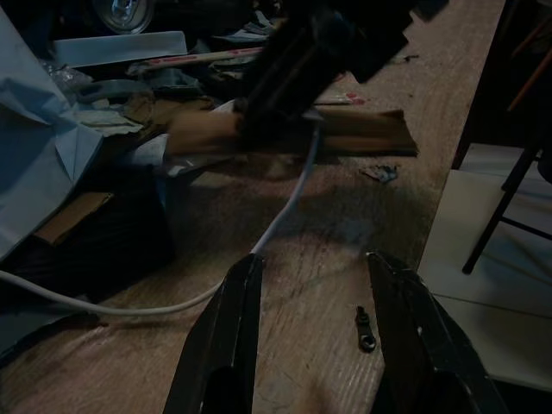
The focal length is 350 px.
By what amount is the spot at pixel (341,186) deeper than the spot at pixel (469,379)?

about 0.177 m

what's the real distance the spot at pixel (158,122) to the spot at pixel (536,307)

about 1.027 m

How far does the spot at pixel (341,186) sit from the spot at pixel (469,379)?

about 0.183 m

